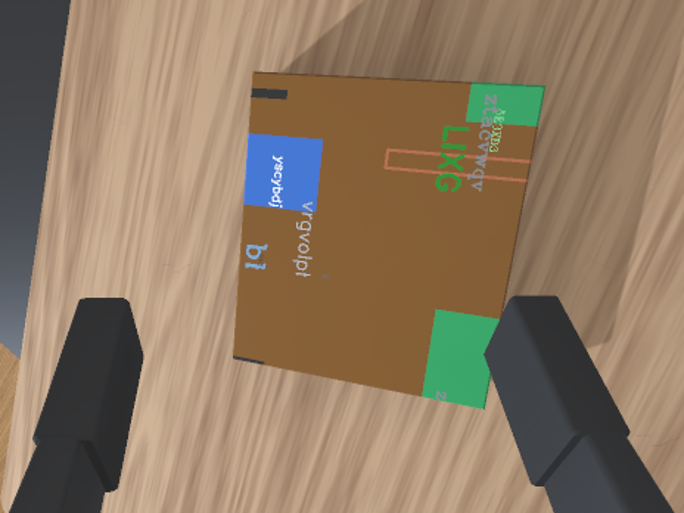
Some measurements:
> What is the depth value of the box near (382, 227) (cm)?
21.7 centimetres
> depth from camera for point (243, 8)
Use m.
0.237 metres
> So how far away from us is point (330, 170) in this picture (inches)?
8.5 inches
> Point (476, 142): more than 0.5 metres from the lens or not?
No
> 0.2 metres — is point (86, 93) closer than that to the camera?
No
